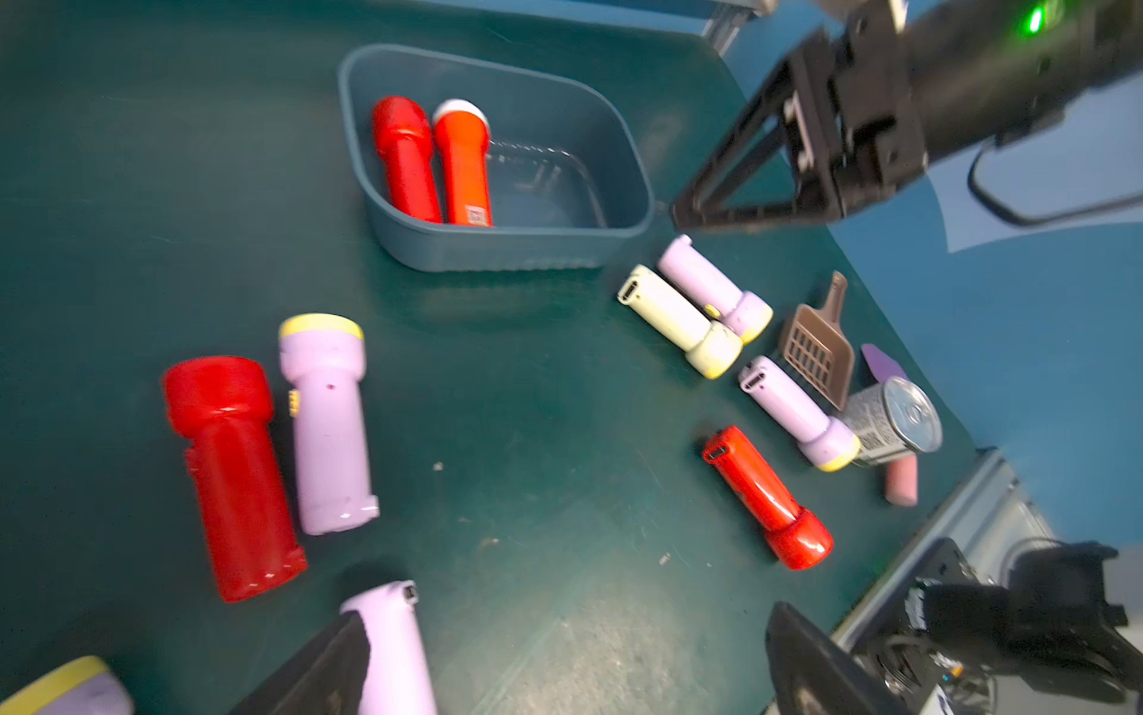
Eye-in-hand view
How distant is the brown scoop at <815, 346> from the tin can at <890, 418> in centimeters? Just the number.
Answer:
11.0
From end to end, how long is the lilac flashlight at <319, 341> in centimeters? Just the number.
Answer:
11.4
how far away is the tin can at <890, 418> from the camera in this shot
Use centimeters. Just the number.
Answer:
37.1
